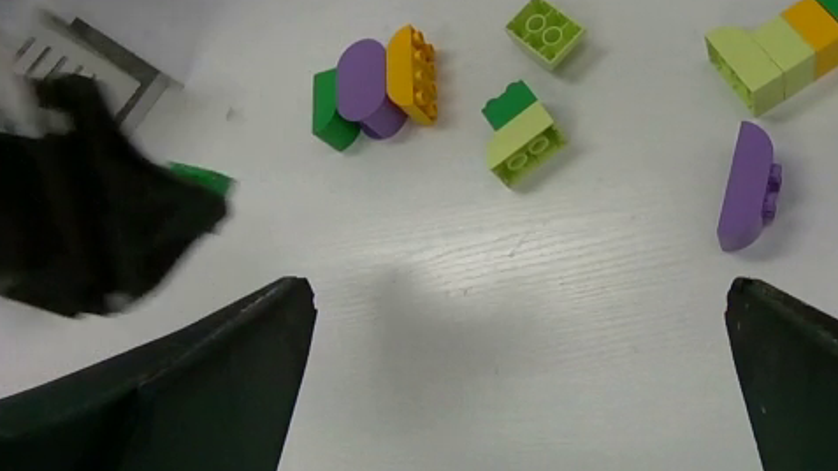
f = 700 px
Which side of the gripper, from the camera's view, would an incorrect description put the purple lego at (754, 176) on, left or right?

left

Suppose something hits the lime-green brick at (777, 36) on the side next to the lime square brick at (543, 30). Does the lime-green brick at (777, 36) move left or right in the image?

right

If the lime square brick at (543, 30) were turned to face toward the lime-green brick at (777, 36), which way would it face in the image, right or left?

right

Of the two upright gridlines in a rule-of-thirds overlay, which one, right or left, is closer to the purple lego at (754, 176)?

right

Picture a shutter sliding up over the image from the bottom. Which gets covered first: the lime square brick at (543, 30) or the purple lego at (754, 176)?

the purple lego

